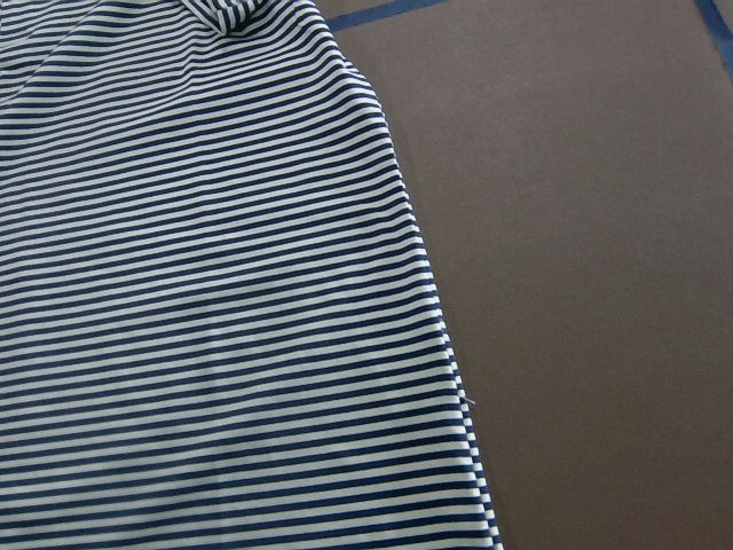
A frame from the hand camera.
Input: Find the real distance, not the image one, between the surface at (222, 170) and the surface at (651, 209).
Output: They're about 8.6 in apart.
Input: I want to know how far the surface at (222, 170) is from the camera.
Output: I'd estimate 11.3 in.
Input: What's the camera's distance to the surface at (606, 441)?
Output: The surface at (606, 441) sits about 8.8 in away.
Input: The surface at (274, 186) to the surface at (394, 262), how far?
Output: Just about 3.1 in.
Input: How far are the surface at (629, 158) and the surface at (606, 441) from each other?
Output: ~5.3 in
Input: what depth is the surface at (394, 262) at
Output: It's roughly 9.9 in from the lens.
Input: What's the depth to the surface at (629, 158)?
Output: Depth: 10.2 in.
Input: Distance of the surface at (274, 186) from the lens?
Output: About 10.9 in from the camera.
